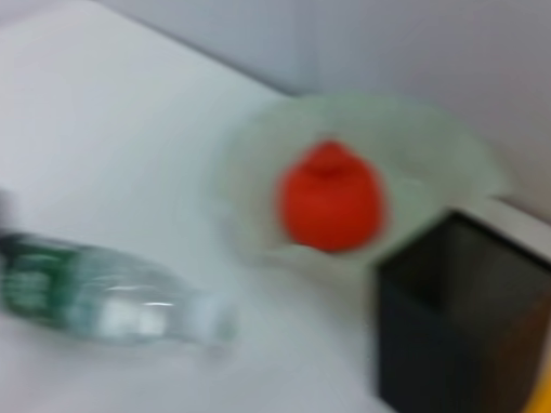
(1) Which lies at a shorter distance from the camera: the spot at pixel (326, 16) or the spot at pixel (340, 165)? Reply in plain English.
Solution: The spot at pixel (340, 165) is nearer.
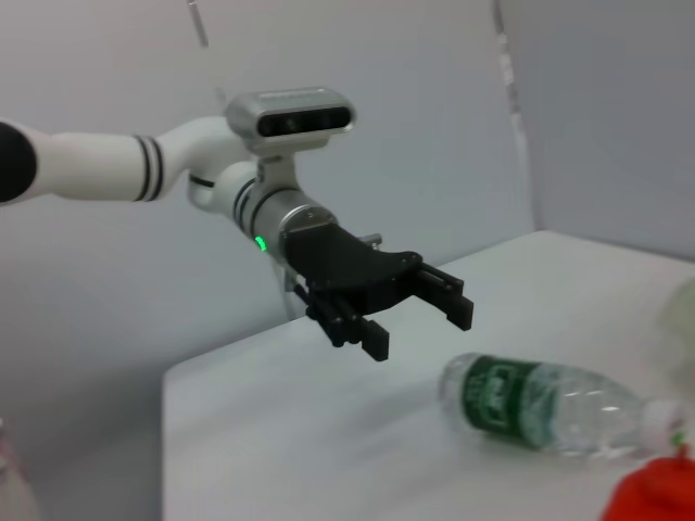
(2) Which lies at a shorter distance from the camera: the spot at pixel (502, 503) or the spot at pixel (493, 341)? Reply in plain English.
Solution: The spot at pixel (502, 503) is nearer.
